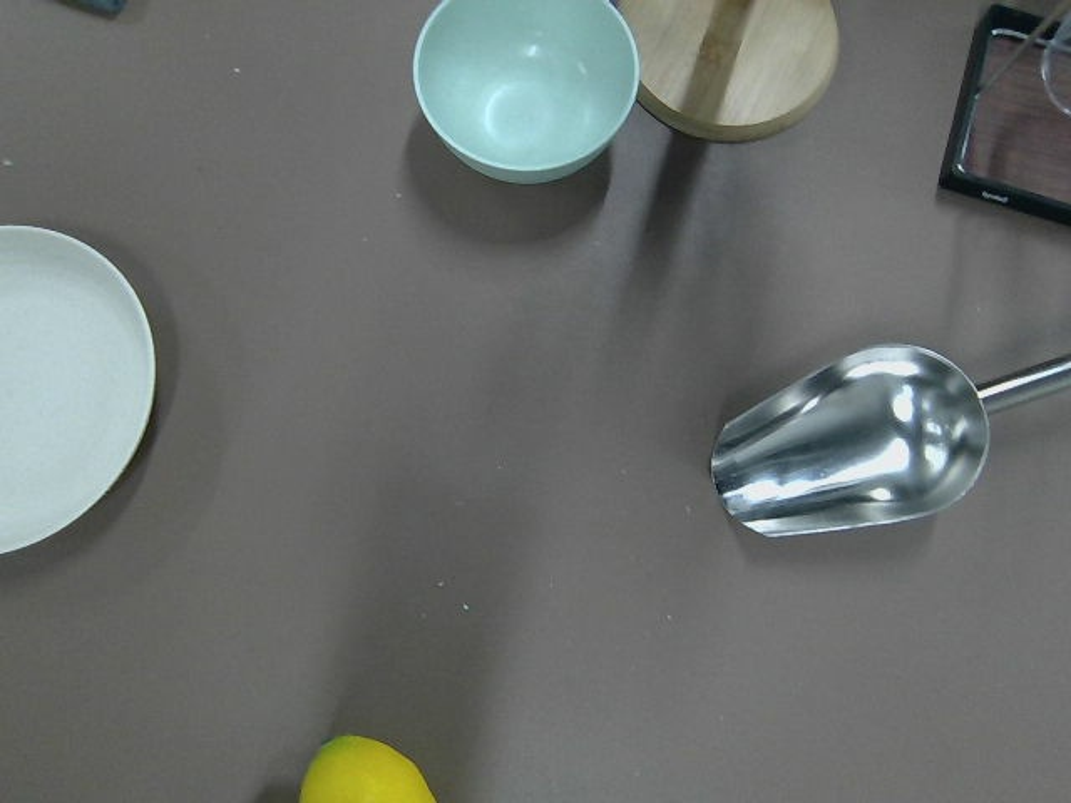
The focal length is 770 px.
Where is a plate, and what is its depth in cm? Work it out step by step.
Position in the image: (76, 338)
Endpoints: (77, 241), (77, 517)
Span in pixels = 517 - 241 = 276 px
True span ~ 16.7 cm
Depth = focal length * true span / span in pixels = 770 * 16.7 / 276 = 46.6 cm
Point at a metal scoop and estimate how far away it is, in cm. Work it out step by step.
Position in the image: (876, 439)
Endpoints: (882, 347), (904, 519)
Span in pixels = sqrt((904 - 882)**2 + (519 - 347)**2) = 173 px
True span ~ 9.8 cm
Depth = focal length * true span / span in pixels = 770 * 9.8 / 173 = 43.6 cm
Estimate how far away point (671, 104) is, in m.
0.504
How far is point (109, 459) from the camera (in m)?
0.455
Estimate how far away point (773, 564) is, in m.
0.452
